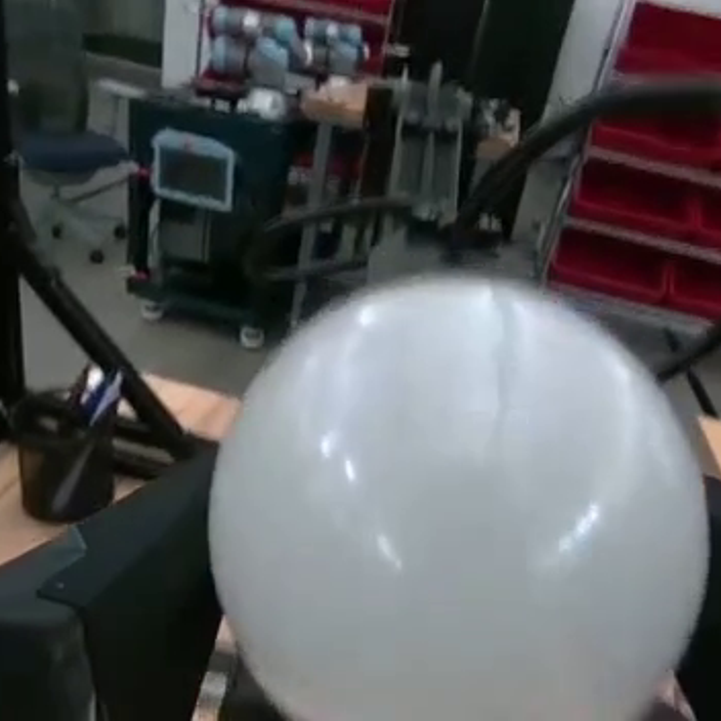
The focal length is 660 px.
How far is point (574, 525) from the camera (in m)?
0.067
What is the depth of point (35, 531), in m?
0.584
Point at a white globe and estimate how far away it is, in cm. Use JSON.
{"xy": [459, 527], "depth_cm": 6.7}
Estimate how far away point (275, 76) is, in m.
2.345
